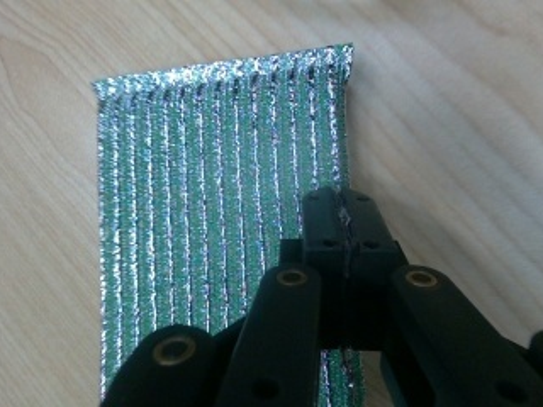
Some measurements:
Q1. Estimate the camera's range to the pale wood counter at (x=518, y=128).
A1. Around 0.113 m.

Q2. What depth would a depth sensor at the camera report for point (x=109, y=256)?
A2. Somewhere near 0.131 m.

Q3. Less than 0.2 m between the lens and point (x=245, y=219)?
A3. yes

